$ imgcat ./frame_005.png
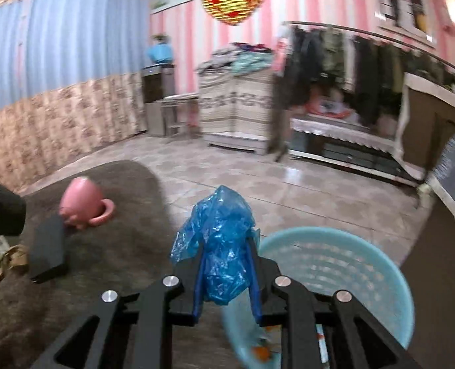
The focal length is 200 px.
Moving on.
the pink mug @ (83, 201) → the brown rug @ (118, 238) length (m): 0.091
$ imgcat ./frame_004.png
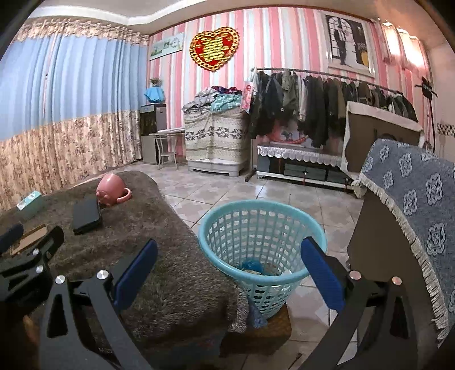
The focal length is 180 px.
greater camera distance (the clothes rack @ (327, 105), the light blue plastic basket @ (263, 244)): clothes rack
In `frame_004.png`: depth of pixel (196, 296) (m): 0.197
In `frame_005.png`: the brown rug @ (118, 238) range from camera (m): 0.269
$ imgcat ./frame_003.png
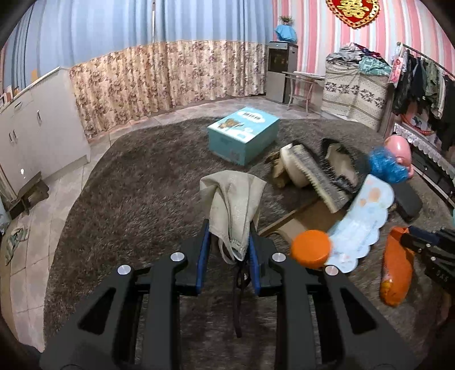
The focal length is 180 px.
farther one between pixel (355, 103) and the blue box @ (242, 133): pixel (355, 103)
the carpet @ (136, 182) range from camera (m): 0.226
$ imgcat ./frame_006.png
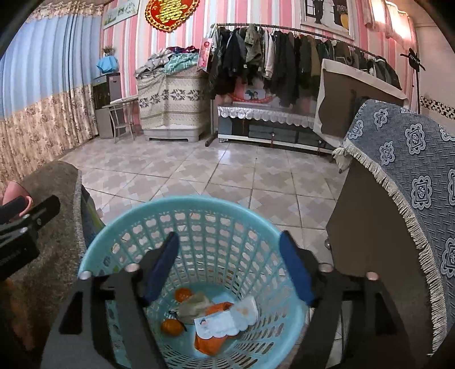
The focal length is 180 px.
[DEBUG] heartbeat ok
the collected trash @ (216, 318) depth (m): 0.259
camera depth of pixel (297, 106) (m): 1.750
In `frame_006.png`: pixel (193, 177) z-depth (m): 1.264
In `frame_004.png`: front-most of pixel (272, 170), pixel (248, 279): pixel (248, 279)
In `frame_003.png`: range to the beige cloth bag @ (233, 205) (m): 0.112
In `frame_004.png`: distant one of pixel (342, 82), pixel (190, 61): pixel (190, 61)
